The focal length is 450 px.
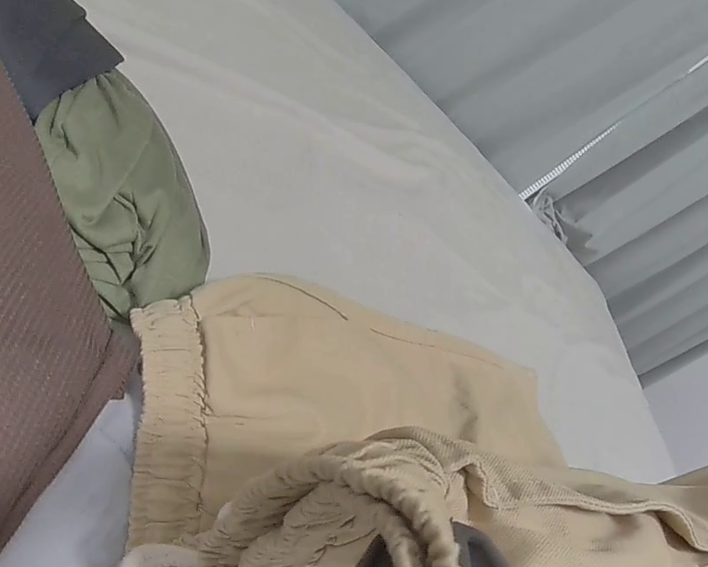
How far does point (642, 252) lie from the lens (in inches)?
57.90

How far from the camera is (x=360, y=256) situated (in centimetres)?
41.0

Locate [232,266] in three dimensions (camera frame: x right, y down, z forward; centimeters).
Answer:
(-7.8, -1.1, 29.1)

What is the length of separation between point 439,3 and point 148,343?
109.4 cm

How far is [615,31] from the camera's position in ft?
3.13

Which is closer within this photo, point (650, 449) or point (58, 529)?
point (58, 529)

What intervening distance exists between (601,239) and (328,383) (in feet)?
4.84

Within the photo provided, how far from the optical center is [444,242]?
58.2cm

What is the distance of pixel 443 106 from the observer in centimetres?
117.5

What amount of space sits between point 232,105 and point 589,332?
963 millimetres

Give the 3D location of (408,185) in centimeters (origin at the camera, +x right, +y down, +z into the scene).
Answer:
(7.2, -13.2, 59.8)

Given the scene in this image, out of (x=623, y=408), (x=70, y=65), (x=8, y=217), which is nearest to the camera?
(x=8, y=217)

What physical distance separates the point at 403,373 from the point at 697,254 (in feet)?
5.54

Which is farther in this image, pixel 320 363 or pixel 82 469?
pixel 320 363

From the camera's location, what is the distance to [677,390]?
70.59 inches

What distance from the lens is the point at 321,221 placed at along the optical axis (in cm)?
39.5

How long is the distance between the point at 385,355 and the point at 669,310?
1.83 meters

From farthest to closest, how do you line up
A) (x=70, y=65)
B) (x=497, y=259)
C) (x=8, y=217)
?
(x=497, y=259) → (x=70, y=65) → (x=8, y=217)

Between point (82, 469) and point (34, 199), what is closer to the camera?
point (82, 469)

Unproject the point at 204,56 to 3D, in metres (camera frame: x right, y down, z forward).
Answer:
(-0.143, -0.209, 0.393)

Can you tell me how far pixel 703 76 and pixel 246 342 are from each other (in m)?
1.42

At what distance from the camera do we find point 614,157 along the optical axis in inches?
48.25

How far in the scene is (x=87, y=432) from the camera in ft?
0.49
